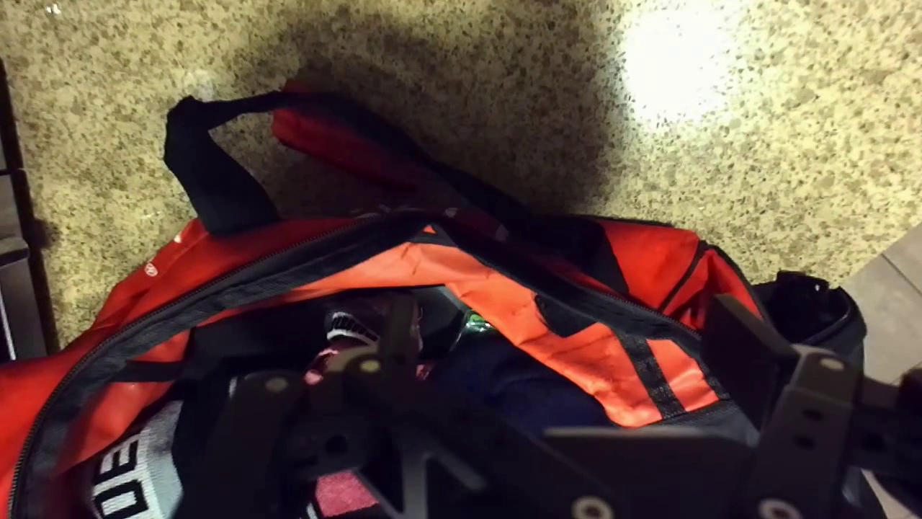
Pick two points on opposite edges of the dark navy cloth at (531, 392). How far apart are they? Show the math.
Physical span ~ 10.2 cm
Endpoints: (449, 353), (599, 425)
Apparent span = sqrt((599 - 449)**2 + (425 - 353)**2) = 166 px
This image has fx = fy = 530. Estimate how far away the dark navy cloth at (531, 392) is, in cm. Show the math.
Depth = focal length * physical span / apparent span = 530 * 10.2 / 166 = 32.6 cm
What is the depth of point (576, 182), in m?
0.357
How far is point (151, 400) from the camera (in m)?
0.376
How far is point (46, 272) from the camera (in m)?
0.415
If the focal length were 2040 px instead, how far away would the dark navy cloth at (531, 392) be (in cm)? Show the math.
Depth = focal length * physical span / apparent span = 2040 * 10.2 / 166 = 125.3 cm
